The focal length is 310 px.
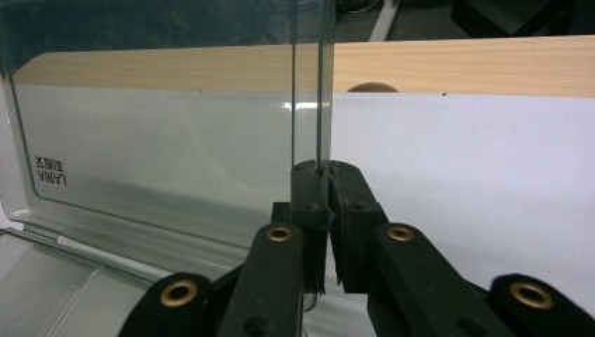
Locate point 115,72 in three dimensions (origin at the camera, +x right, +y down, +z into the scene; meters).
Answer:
(-0.079, -0.042, 0.132)

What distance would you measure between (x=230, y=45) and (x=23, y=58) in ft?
0.40

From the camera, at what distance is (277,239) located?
6.8 centimetres

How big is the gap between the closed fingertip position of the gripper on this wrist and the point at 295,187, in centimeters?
2.6

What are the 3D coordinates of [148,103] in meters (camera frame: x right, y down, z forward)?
(-0.065, -0.028, 0.132)

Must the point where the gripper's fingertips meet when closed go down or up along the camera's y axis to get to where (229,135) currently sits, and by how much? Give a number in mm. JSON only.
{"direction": "up", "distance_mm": 20}

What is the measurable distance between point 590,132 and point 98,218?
0.27 meters

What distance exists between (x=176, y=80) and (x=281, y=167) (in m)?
0.06

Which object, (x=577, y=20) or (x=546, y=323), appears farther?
(x=577, y=20)

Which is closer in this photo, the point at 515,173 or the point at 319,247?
the point at 319,247

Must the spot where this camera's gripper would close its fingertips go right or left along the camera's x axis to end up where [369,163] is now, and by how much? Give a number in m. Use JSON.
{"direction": "right", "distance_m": 0.035}

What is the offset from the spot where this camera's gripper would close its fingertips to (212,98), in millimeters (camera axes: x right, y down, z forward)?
(-43, -34, 10)

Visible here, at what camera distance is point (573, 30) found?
0.43m

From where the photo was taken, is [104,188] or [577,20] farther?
[577,20]

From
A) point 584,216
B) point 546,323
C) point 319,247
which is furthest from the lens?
point 584,216

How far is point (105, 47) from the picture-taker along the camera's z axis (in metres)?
0.13

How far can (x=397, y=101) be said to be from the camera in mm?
205

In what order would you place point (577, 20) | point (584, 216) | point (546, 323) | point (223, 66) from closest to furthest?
point (546, 323) < point (223, 66) < point (584, 216) < point (577, 20)

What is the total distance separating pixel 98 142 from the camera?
0.15m

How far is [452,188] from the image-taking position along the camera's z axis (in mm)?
162

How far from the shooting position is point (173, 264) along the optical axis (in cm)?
14.5

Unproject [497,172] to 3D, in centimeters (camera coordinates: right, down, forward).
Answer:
(10.6, 0.2, 16.1)

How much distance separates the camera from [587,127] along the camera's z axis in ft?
0.53

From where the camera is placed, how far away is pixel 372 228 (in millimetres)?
75

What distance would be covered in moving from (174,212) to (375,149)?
0.12m

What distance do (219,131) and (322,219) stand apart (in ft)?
0.23

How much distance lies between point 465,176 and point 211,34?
0.14m
